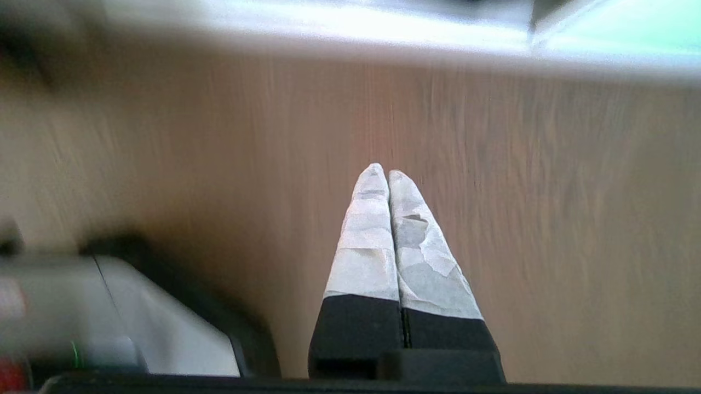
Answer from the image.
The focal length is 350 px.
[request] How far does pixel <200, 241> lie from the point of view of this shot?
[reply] About 61.1 centimetres from the camera.
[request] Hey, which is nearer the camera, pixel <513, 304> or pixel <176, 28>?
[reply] Pretty sure it's pixel <176, 28>.
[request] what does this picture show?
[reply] a black gripper with its two fingertips wrapped in worn white tape held closed in front of a blurry brown wood-look surface, with a blurry grey and black object at the lower left.
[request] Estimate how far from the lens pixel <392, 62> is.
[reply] I'd estimate 60.9 centimetres.
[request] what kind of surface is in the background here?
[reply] a brown, wood-look surface
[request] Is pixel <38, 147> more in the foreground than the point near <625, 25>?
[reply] No.
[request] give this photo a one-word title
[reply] gripper
